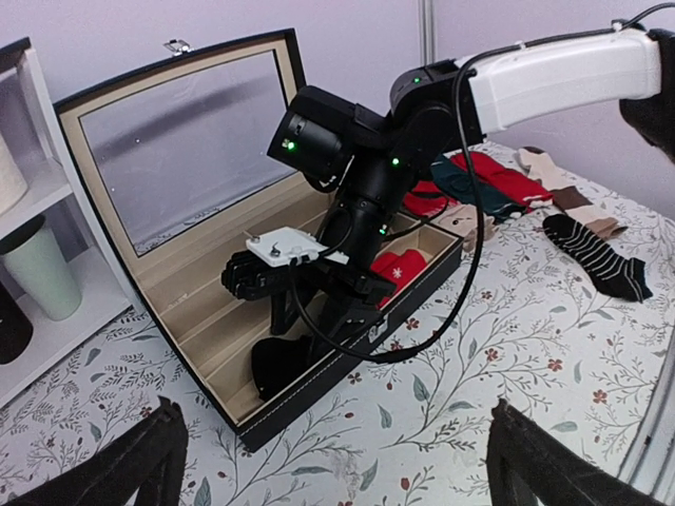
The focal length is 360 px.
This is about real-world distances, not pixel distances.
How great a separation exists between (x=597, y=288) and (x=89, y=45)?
79.8cm

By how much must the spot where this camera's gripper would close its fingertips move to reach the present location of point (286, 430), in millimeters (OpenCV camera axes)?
(-45, 119, 211)

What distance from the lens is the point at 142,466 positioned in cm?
6.7

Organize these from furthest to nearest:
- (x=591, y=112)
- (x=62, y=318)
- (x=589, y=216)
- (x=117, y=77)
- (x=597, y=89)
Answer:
(x=591, y=112), (x=589, y=216), (x=62, y=318), (x=117, y=77), (x=597, y=89)

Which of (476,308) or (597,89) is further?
(476,308)

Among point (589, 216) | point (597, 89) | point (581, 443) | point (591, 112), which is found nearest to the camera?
point (597, 89)

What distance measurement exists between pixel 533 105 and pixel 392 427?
0.299 m

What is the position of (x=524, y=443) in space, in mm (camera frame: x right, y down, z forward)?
(46, 48, 70)

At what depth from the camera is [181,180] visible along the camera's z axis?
1.552 ft

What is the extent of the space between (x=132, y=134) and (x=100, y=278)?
0.717 feet

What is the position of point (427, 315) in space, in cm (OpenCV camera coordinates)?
(10.7, 7.8, 39.9)

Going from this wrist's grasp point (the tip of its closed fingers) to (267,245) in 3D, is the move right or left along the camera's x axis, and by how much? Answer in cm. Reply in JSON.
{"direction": "left", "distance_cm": 5.0}

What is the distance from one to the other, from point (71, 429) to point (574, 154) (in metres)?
1.001

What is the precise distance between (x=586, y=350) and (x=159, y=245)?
21.67 inches

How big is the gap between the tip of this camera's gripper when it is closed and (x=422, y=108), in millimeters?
219

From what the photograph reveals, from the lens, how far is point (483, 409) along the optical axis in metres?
0.298

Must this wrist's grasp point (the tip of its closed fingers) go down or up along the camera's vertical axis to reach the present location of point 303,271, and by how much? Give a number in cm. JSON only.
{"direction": "up", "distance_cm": 3.2}

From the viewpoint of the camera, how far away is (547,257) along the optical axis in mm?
448

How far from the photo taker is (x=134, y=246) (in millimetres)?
456

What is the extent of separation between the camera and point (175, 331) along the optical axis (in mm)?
385

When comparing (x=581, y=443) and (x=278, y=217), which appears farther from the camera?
(x=278, y=217)

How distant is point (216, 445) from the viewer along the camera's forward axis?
294 millimetres

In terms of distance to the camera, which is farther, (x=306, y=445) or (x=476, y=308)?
(x=476, y=308)

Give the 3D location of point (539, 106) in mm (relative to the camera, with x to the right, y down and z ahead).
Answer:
(160, -110, 235)

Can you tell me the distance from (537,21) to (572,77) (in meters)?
0.561

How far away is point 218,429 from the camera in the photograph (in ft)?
1.011

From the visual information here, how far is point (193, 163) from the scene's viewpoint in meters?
0.474
